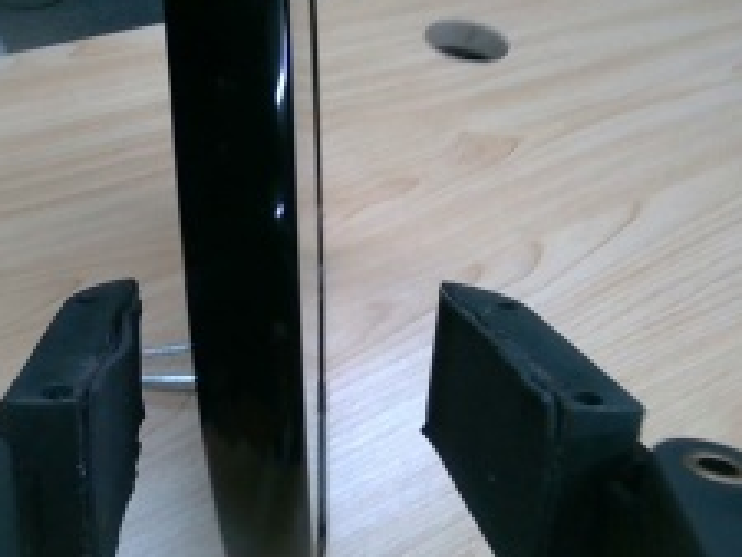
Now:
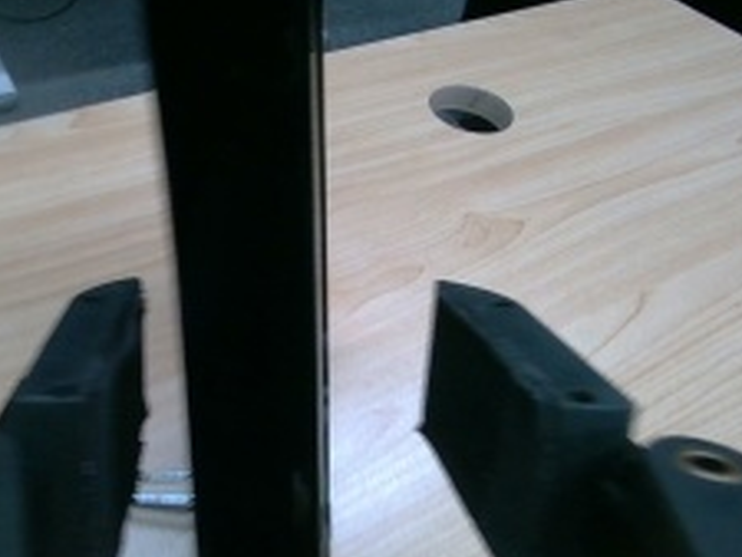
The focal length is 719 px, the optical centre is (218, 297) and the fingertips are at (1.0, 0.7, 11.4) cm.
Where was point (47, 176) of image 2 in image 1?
[48, 99]
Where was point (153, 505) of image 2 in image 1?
[156, 386]
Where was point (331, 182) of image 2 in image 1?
[326, 106]
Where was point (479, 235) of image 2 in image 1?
[474, 151]
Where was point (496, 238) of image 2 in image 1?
[491, 154]
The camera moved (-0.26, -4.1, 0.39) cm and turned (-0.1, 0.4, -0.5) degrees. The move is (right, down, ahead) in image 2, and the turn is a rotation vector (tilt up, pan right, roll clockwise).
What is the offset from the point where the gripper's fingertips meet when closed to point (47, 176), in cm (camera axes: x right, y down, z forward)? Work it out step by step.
Same point in image 1: (48, 99)
Lens distortion: small
Without the rotation = (48, 99) rotated by (0.1, -0.4, 0.5) degrees = (44, 96)
Disparity in y = 96 - 176 = -80 px
Pixels from centre = 96 - 297 = -201 px
Depth = (focal length · move down - pixels from centre · move ahead) / disparity = (719 · (-4.1) - (-201) · 0.39) / (-80) = (-2947.9 - (-78.39)) / (-80) = -2869.51 / (-80) = 35.9 cm
Right of the camera = (x - centre x) · depth / focal length = (47 - 218) · 35.9 / 719 = -8.5 cm
Down from the camera = (y - centre y) · depth / focal length = (176 - 297) · 35.9 / 719 = -6.0 cm
From the fingertips = (right, down, depth) - fingertips = (-8.5, -6.0, 35.9) - (1.0, 0.7, 11.4) = (-9.5, -6.7, 24.5) cm
Between the fingers? no
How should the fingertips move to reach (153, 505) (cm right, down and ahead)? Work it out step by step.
Same point in image 1: (156, 386)
Lens distortion: small
Without the rotation = (156, 386) rotated by (0.1, -0.4, 0.5) degrees = (150, 384)
Disparity in y = 384 - 505 = -121 px
Pixels from centre = 384 - 297 = 87 px
Depth = (focal length · move down - pixels from centre · move ahead) / disparity = (719 · (-4.1) - 87 · 0.39) / (-121) = (-2947.9 - 33.93) / (-121) = -2981.83 / (-121) = 24.6 cm
Right of the camera = (x - centre x) · depth / focal length = (153 - 218) · 24.6 / 719 = -2.2 cm
Down from the camera = (y - centre y) · depth / focal length = (505 - 297) · 24.6 / 719 = 7.1 cm
From the fingertips = (right, down, depth) - fingertips = (-2.2, 7.1, 24.6) - (1.0, 0.7, 11.4) = (-3.2, 6.4, 13.2) cm
Between the fingers? no
